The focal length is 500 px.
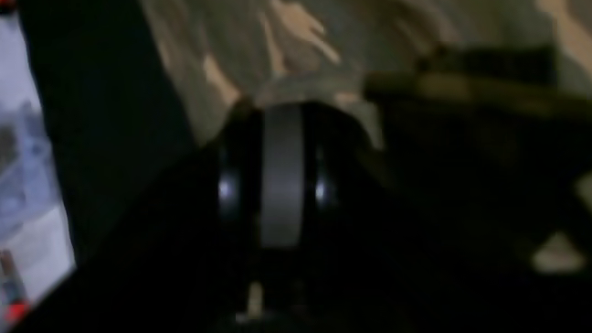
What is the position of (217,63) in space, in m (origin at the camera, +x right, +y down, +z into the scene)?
(-0.040, -0.053, 0.253)

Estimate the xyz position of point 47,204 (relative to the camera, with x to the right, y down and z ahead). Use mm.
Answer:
(-191, 29, 372)

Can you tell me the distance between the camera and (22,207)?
1.263ft

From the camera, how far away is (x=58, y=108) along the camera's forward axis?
0.352 m

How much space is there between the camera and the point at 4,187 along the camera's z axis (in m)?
0.386

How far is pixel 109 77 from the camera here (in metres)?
0.312

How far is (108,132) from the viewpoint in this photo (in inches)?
12.40

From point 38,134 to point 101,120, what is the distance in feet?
0.238

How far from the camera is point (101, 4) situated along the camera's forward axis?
312 mm

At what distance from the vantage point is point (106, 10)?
0.308 meters

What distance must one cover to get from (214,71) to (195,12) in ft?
0.114

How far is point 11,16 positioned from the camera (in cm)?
39.9

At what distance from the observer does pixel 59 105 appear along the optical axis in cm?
35.0

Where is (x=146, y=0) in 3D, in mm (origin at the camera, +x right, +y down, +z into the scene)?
(-86, -95, 283)
